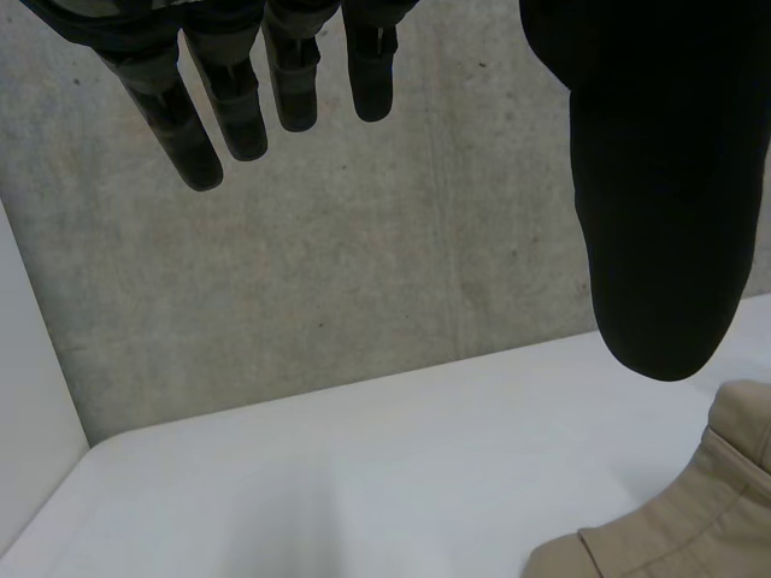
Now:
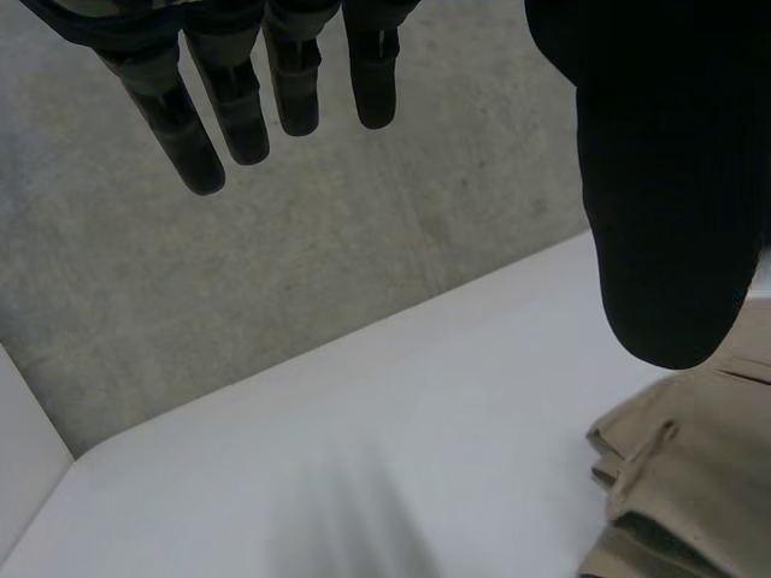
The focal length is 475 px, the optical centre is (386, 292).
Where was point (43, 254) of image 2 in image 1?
[101, 251]
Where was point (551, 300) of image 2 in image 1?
[577, 402]
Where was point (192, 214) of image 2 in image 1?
[245, 239]
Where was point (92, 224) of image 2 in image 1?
[151, 231]
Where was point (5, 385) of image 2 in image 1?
[42, 369]
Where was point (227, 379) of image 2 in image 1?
[245, 399]
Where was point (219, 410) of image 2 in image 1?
[233, 432]
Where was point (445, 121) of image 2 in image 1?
[508, 192]
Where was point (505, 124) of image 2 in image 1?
[567, 205]
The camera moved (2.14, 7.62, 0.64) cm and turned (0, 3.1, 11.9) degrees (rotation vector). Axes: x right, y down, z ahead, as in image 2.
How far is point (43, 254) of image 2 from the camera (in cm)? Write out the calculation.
In image 1: (101, 251)
Lens distortion: small
Corrected for the turn = (101, 251) rotated by (0, -3.1, -11.9) degrees = (63, 314)
Shift in y = 314 - 254 = 60 px
Pixels from centre = 314 - 292 = 22 px
Depth = (focal length * move down - pixels from centre * move ahead) / shift = (475 * 7.62 - 22 * 0.64) / 60 = (3619.5 - 14.08) / 60 = 3605.42 / 60 = 60.1 cm
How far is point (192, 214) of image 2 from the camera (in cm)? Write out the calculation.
In image 1: (245, 239)
Lens distortion: small
Corrected for the turn = (245, 239) rotated by (0, -3.1, -11.9) degrees = (209, 271)
Shift in y = 271 - 214 = 57 px
Pixels from centre = 271 - 292 = -21 px
Depth = (focal length * move down - pixels from centre * move ahead) / shift = (475 * 7.62 - (-21) * 0.64) / 57 = (3619.5 - (-13.44)) / 57 = 3632.94 / 57 = 63.7 cm
